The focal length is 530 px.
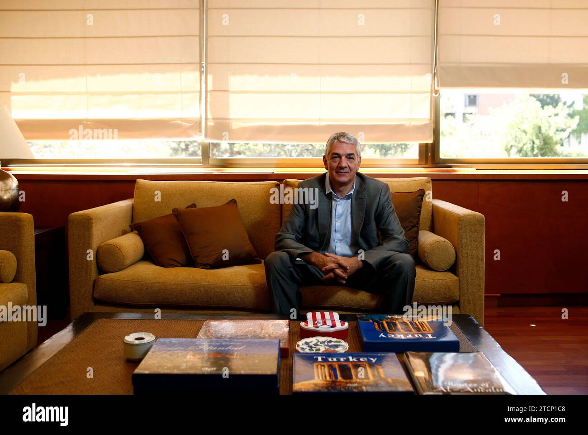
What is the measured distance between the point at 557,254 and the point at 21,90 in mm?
3852

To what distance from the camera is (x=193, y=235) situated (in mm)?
2818

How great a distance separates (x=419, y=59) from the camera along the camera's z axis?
364 centimetres

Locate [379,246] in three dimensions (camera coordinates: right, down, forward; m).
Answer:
(0.42, 0.14, 2.59)

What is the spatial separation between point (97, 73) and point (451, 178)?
8.30ft

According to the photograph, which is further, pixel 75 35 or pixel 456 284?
pixel 75 35

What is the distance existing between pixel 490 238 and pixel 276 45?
6.41 ft

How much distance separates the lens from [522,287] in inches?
140

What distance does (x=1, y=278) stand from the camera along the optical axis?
2355 mm

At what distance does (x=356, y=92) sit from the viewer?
145 inches

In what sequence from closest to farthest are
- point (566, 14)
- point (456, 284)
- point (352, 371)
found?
point (352, 371) → point (456, 284) → point (566, 14)

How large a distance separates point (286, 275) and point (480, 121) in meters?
2.12

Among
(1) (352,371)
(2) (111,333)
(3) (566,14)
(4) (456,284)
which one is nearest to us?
(1) (352,371)

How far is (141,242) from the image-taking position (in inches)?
113

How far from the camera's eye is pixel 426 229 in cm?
307

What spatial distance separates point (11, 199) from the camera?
9.61 feet

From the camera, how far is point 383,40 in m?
3.63

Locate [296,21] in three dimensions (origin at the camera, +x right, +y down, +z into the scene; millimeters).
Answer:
(17, -1348, 3643)

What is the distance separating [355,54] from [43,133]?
7.42ft

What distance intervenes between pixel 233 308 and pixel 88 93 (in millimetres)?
2092

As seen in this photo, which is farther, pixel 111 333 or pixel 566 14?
pixel 566 14

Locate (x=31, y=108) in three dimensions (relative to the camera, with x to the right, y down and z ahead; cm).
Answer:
(-185, -77, 373)
